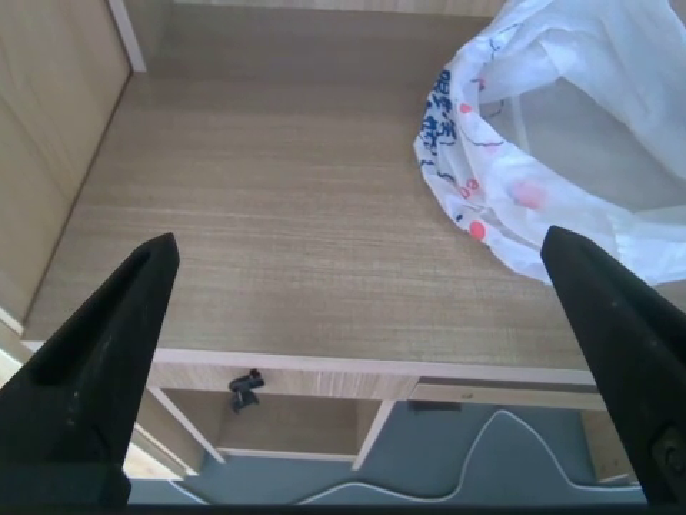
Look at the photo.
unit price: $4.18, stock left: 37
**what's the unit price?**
$4.18

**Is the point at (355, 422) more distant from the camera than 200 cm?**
no

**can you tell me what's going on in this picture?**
a gripper's two black fingers are over a mostly empty wood-grain desk with a white printed plastic bag on the right, and a white cable runs across the grey floor below.

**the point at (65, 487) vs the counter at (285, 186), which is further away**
the counter at (285, 186)

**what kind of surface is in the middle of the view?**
a light brown wood-grain desktop

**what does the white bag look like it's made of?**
thin plastic

